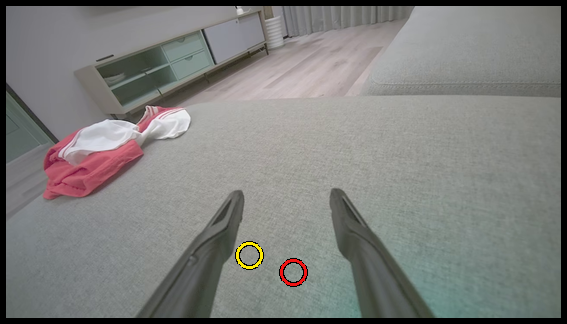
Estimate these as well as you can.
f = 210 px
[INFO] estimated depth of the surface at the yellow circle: 14.3 centimeters
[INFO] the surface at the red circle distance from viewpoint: 12.7 centimeters
